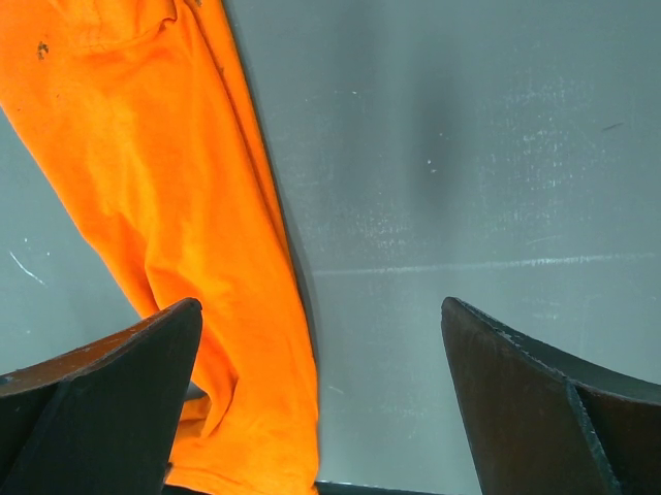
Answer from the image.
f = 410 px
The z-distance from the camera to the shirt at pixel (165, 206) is 25.3 cm.
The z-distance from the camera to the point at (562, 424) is 7.4 cm.
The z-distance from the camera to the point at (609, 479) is 6.5 cm.
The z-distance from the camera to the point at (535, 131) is 19.7 cm.
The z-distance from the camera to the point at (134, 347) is 9.7 cm.
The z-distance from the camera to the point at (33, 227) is 30.6 cm.
